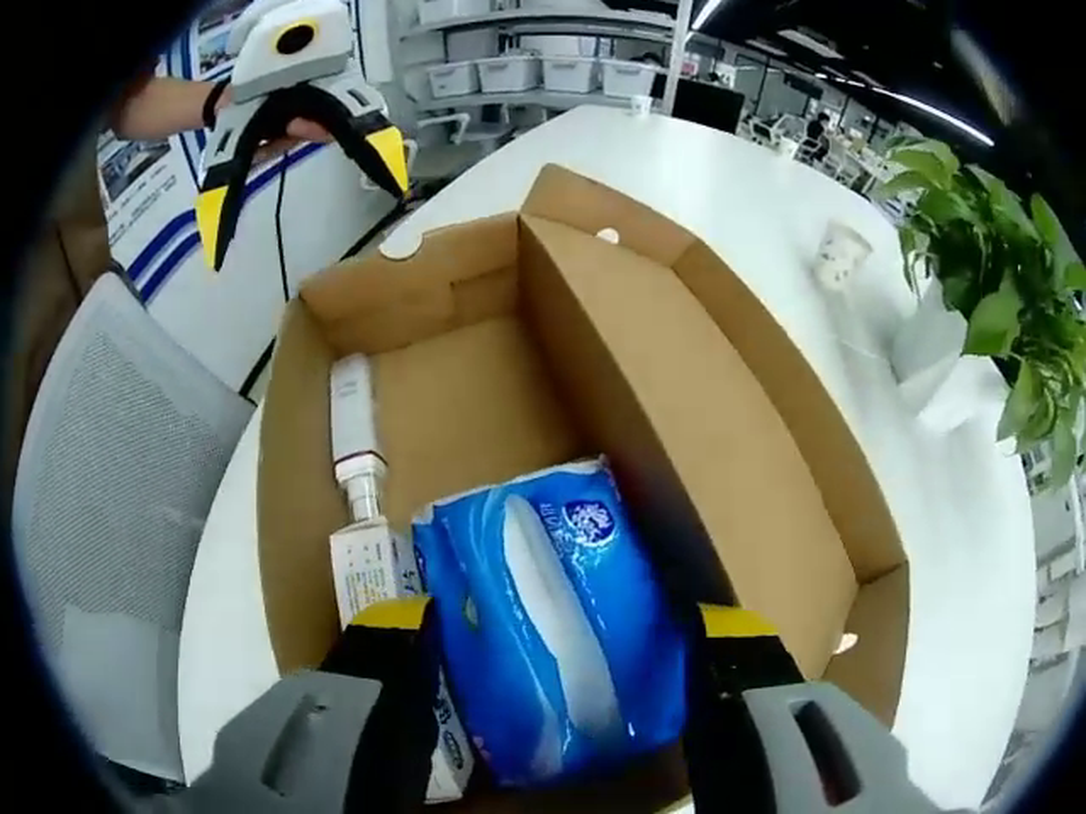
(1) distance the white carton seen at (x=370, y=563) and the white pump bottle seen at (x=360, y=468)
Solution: In the real scene, the white carton seen at (x=370, y=563) and the white pump bottle seen at (x=360, y=468) are separated by 7.1 cm, point to point.
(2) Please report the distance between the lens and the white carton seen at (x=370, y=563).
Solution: From the look of it, the white carton seen at (x=370, y=563) is 11.8 cm from the camera.
